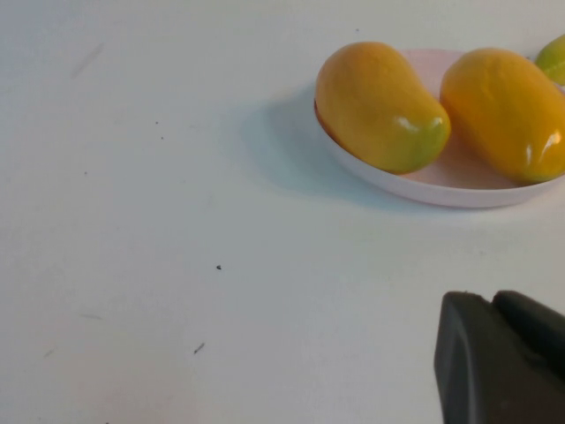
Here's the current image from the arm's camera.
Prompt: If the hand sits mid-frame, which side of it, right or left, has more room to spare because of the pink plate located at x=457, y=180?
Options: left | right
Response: left

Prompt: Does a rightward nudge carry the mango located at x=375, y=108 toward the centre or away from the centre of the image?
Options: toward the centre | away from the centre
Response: away from the centre

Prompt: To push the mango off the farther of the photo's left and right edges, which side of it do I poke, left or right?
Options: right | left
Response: right

